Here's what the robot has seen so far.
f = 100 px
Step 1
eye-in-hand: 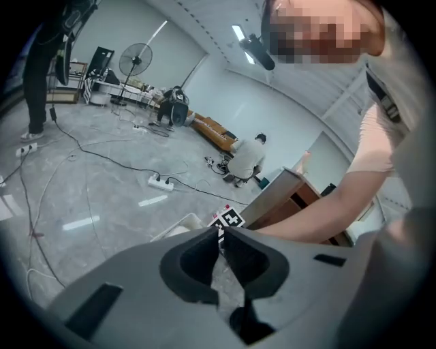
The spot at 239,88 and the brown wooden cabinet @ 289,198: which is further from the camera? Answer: The spot at 239,88 is more distant.
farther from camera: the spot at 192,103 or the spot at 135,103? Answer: I'd go with the spot at 192,103.
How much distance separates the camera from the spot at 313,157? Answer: 241 cm, roughly.
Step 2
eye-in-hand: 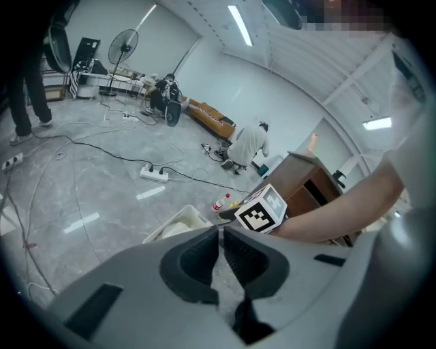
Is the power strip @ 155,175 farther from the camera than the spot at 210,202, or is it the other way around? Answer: The spot at 210,202 lies farther out.
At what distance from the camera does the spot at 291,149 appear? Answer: Approximately 262 cm.
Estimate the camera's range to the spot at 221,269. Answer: The depth is 56 cm.
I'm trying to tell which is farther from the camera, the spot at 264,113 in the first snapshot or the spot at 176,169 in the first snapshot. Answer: The spot at 264,113 in the first snapshot lies farther out.
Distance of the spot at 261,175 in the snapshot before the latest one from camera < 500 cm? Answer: yes
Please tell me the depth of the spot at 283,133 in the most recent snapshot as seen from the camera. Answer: 261 cm, roughly.
